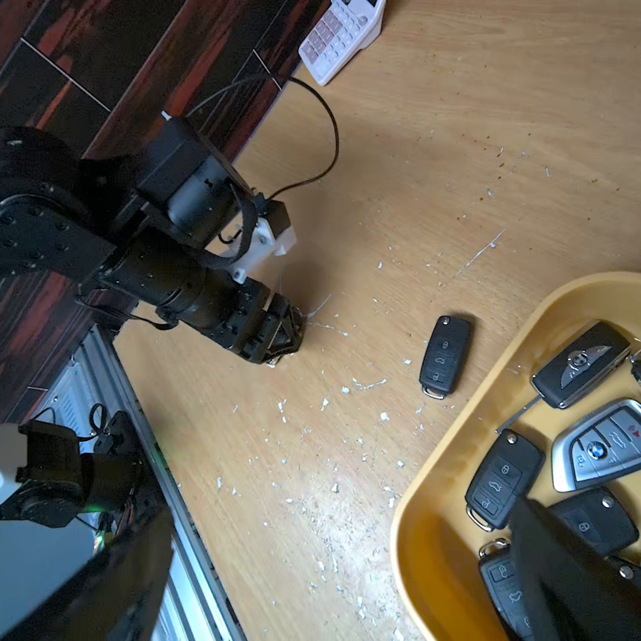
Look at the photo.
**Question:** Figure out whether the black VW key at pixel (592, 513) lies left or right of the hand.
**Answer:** right

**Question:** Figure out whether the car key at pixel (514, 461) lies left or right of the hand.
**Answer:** right

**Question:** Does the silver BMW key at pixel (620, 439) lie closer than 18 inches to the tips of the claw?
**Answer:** Yes.

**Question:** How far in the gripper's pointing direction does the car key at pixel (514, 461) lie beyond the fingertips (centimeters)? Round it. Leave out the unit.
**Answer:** 13

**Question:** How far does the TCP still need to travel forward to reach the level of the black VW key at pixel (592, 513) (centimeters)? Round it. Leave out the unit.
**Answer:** 9

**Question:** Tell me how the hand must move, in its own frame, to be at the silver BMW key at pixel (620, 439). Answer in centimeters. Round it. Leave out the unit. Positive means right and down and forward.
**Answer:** 19, 9, 12

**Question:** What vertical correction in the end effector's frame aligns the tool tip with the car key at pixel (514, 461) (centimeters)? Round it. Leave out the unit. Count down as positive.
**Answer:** 12

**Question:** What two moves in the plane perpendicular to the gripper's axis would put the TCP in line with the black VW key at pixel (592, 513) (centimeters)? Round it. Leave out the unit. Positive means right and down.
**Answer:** 16, 12

